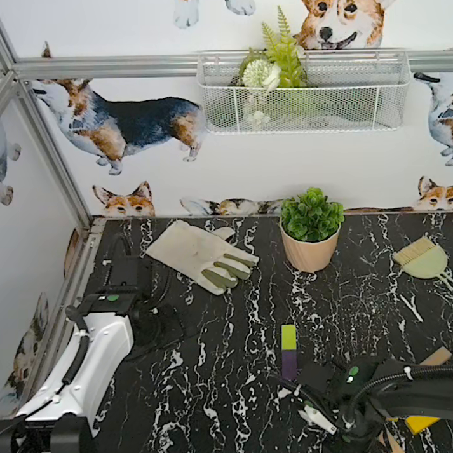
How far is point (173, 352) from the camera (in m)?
0.992
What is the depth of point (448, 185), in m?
1.222
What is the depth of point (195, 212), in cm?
126.9
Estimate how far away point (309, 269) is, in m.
1.112
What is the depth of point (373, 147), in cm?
112.4
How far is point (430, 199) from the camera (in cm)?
126.0
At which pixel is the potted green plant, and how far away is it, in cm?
(311, 223), 103.6 cm
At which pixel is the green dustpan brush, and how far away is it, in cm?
(426, 259), 114.5 cm
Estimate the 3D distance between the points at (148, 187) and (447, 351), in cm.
81.0
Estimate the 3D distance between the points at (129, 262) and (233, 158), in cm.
51.5
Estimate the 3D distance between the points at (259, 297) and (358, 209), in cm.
38.8
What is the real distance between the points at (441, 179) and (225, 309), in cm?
63.7
